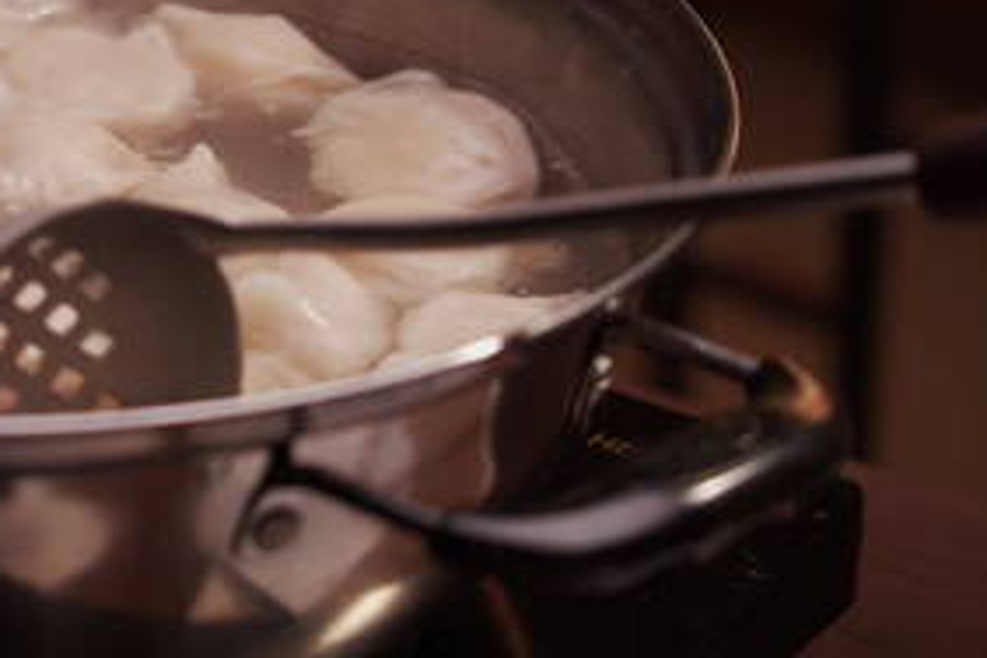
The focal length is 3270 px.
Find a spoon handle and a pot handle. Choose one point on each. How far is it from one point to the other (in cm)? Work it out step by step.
Spoon handle: at (589, 208), depth ≈ 55.9 cm
Pot handle: at (638, 491), depth ≈ 53.1 cm
Difference in the image plane ≈ 4.5 cm
Depth difference = 55.9 - 53.1 = 2.8 cm
Straight-line distance = sqrt(difference in the image plane^2 + depth difference^2) = sqrt(4.5^2 + 2.8^2) = 5.3 cm
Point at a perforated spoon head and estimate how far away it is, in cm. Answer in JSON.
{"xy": [71, 320], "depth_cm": 60.0}
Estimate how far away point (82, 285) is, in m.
0.59
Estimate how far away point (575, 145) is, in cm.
73.3
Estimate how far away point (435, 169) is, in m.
0.72
